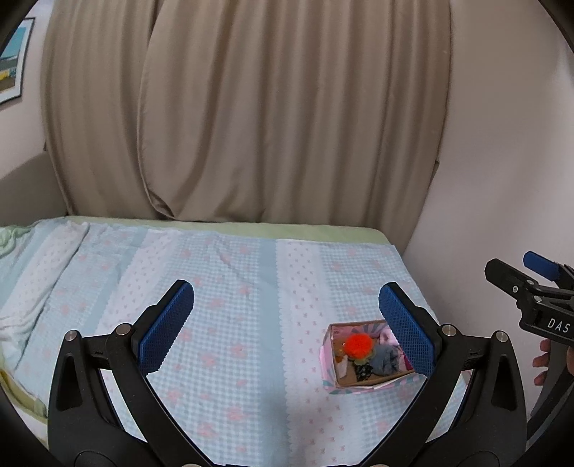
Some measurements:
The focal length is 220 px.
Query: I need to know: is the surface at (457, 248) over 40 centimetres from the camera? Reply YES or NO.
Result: YES.
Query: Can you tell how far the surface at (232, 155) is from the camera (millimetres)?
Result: Maybe 831 millimetres.
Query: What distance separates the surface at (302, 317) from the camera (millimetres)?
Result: That's 627 millimetres.
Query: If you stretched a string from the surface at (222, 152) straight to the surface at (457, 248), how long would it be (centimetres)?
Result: My estimate is 102.8 centimetres.
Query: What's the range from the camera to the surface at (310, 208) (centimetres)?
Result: Its depth is about 103.3 centimetres.
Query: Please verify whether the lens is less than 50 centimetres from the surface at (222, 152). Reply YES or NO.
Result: NO.
